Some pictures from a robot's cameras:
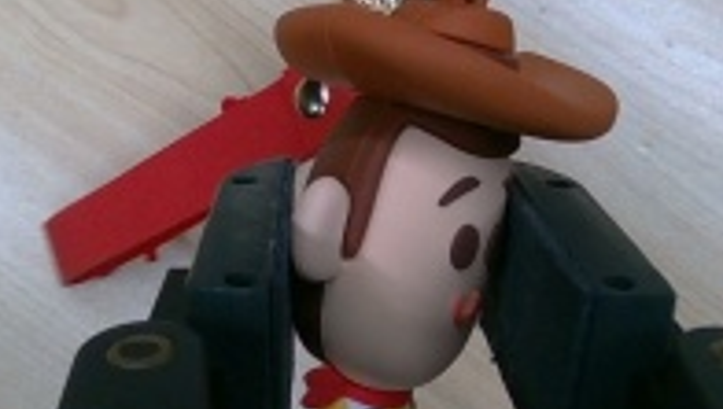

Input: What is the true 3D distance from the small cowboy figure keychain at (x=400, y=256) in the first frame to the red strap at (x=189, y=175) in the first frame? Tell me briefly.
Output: Around 11.2 centimeters, point to point.
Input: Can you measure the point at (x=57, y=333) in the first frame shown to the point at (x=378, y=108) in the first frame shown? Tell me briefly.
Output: Around 14.7 centimeters, point to point.
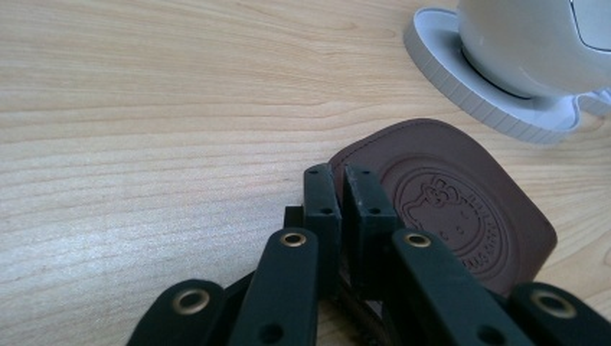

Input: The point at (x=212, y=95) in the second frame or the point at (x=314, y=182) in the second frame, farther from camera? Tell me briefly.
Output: I think the point at (x=212, y=95) in the second frame.
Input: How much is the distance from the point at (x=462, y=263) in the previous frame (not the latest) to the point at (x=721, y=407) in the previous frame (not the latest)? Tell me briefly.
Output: Approximately 3.4 centimeters.
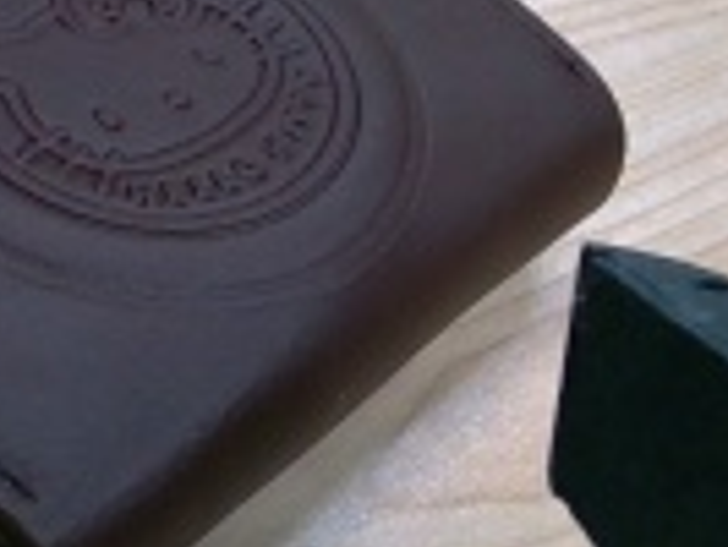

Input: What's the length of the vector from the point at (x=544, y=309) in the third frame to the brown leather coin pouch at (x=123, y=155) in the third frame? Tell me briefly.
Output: 6.9 centimeters or so.
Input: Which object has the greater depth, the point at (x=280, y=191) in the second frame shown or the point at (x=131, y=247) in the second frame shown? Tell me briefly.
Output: Probably the point at (x=280, y=191) in the second frame shown.
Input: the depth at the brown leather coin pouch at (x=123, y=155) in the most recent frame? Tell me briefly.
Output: About 12.6 centimeters.
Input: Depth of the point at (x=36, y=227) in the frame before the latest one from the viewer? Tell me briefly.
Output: Estimated at 9.7 centimeters.
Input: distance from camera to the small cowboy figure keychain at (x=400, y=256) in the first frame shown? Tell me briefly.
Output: 9.1 centimeters.
